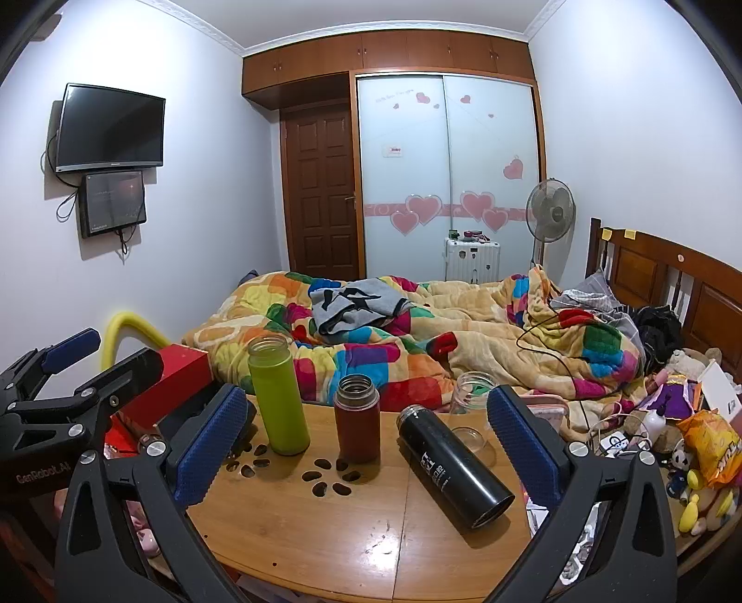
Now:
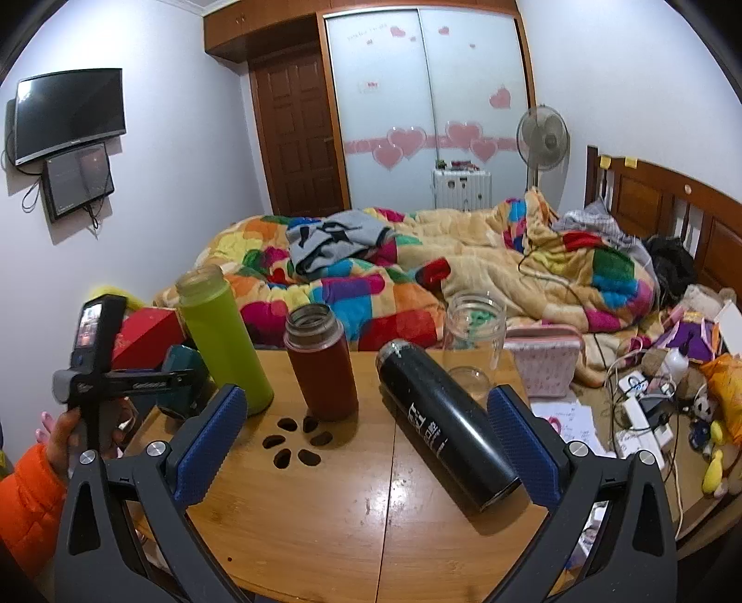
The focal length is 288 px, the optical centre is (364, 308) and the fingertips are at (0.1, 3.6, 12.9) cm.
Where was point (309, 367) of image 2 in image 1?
[349, 422]
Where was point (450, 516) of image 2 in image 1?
[449, 533]
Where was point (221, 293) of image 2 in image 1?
[286, 361]
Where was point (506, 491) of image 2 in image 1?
[492, 515]
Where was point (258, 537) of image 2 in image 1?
[300, 547]
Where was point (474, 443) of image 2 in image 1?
[469, 480]
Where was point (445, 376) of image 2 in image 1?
[450, 433]
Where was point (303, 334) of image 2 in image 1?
[350, 397]
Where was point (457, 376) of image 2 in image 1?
[459, 434]
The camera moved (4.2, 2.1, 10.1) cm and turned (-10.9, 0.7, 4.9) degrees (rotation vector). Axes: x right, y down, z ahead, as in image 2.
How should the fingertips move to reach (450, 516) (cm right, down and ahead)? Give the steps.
In image 1: (449, 533)
Lens distortion: too large to triangulate
Estimated depth: about 19.7 cm
Right of the camera: about 7.6 cm
Down from the camera: about 18.4 cm
From the fingertips = (right, down, depth) - fingertips = (7.6, 18.4, 19.7) - (0.1, 3.6, 12.9) = (7.5, 14.8, 6.8) cm
Between the fingers? no
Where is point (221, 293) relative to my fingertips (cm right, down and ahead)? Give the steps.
In image 1: (286, 361)
Lens distortion: too large to triangulate
Estimated depth: about 26.0 cm
Right of the camera: about -14.1 cm
Down from the camera: about -1.4 cm
From the fingertips = (right, down, depth) - fingertips = (-14.1, -1.4, 26.0) - (0.1, 3.6, 12.9) = (-14.2, -5.0, 13.1) cm
Between the fingers? no
